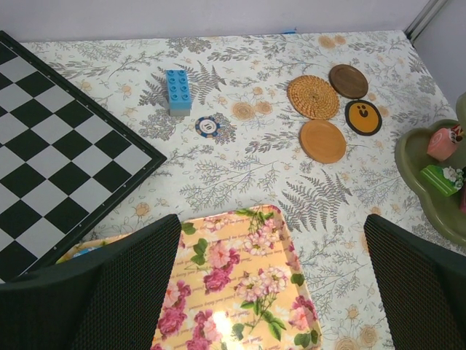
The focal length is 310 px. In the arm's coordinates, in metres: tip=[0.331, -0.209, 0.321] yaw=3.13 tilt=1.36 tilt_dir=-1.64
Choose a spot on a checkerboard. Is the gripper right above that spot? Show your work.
Checkerboard: at (59, 160)
Where the gripper would land: (207, 295)
Offset right in the picture: about -0.213 m
Offset up in the picture: about 0.156 m
Picture right, in the arm's axes = (cos(yaw), sin(yaw)) = (cos(3.13), sin(3.13)) = (-1.000, 0.012)
Picture up, in the arm's axes = (-sin(yaw), cos(yaw)) = (-0.012, -1.000)
Move = offset right * picture right + offset up * picture up = -0.213 * (-1.000, 0.012) + 0.156 * (-0.012, -1.000) = (0.211, -0.159) m
Target = tip + move = (0.331, -0.209) + (0.211, -0.159) = (0.542, -0.368) m
Length of the move = sqrt(0.211^2 + (-0.159)^2) = 0.264 m
Lined up (within 0.02 m)? 0.264 >= 0.02, so no
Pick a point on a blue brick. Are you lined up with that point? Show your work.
Blue brick: at (179, 94)
Where the gripper would land: (207, 295)
Offset right in the picture: about -0.079 m
Offset up in the picture: about 0.286 m
Picture right, in the arm's axes = (cos(yaw), sin(yaw)) = (cos(3.13), sin(3.13)) = (-1.000, 0.012)
Picture up, in the arm's axes = (-sin(yaw), cos(yaw)) = (-0.012, -1.000)
Move = offset right * picture right + offset up * picture up = -0.079 * (-1.000, 0.012) + 0.286 * (-0.012, -1.000) = (0.076, -0.287) m
Target = tip + move = (0.331, -0.209) + (0.076, -0.287) = (0.407, -0.496) m
Length of the move = sqrt(0.076^2 + (-0.287)^2) = 0.297 m
Lined up (within 0.02 m)? 0.297 >= 0.02, so no
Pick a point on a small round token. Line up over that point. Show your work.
Small round token: at (207, 127)
Where the gripper would land: (207, 295)
Offset right in the picture: about -0.030 m
Offset up in the picture: about 0.261 m
Picture right, in the arm's axes = (cos(yaw), sin(yaw)) = (cos(3.13), sin(3.13)) = (-1.000, 0.012)
Picture up, in the arm's axes = (-sin(yaw), cos(yaw)) = (-0.012, -1.000)
Move = offset right * picture right + offset up * picture up = -0.030 * (-1.000, 0.012) + 0.261 * (-0.012, -1.000) = (0.027, -0.261) m
Target = tip + move = (0.331, -0.209) + (0.027, -0.261) = (0.358, -0.470) m
Length of the move = sqrt(0.027^2 + (-0.261)^2) = 0.262 m
Lined up already (within 0.02 m)? 0.262 >= 0.02, so no
